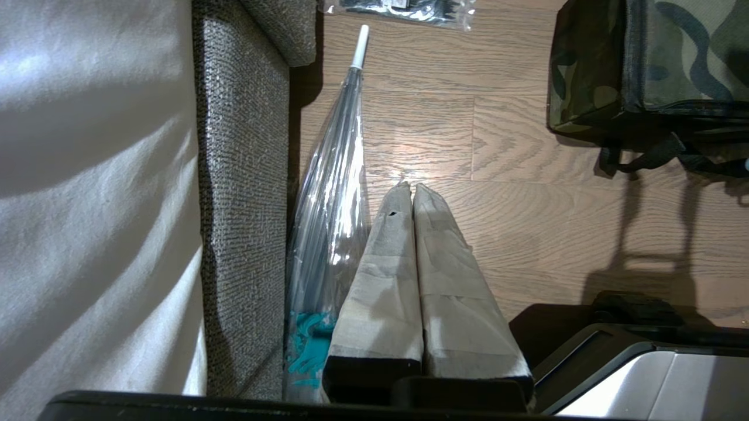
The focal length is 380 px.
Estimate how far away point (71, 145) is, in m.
0.149
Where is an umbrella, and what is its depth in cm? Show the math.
Location: (329, 230)
Opposite edges: (296, 207), (366, 220)
Span in pixels = sqrt((366 - 296)^2 + (220 - 207)^2) = 71 px
True span ≈ 10.4 cm
Distance from the camera = focal length * true span / span in pixels = 380 * 10.4 / 71 = 55.7 cm
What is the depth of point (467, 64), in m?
0.581
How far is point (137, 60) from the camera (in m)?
0.187
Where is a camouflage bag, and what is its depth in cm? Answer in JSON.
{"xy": [648, 66], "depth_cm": 39.2}
